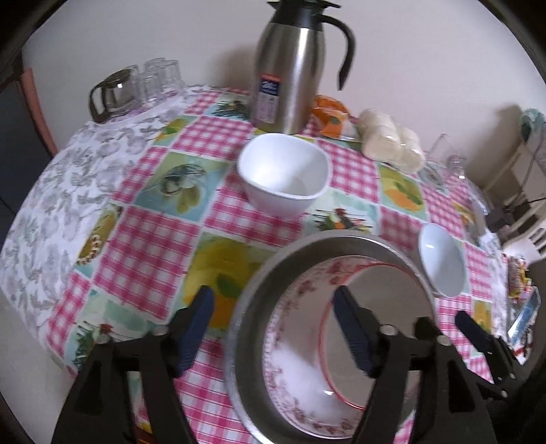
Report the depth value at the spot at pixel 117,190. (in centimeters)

About 26.0 centimeters

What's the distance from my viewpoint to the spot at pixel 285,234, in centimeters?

About 26.3 centimeters

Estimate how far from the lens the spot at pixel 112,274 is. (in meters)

About 0.203 meters

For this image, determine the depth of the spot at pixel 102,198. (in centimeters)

About 24.9 centimeters

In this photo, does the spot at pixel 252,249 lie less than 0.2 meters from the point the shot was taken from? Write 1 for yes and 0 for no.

0

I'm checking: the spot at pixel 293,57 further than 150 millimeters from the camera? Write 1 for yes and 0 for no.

1

